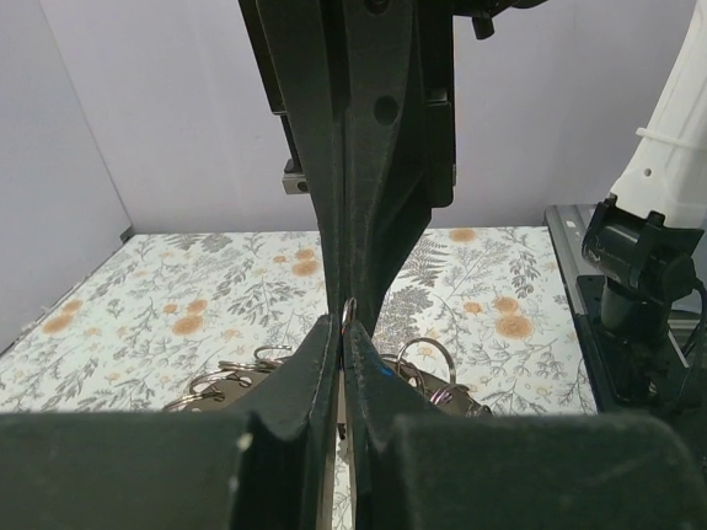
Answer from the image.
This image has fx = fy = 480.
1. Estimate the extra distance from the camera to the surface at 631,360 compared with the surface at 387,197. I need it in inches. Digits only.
11.7
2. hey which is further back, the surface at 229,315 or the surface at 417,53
surface at 229,315
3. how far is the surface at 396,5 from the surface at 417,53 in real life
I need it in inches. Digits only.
0.7
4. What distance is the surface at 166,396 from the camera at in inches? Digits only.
20.4
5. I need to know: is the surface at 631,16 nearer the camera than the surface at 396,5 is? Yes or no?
no
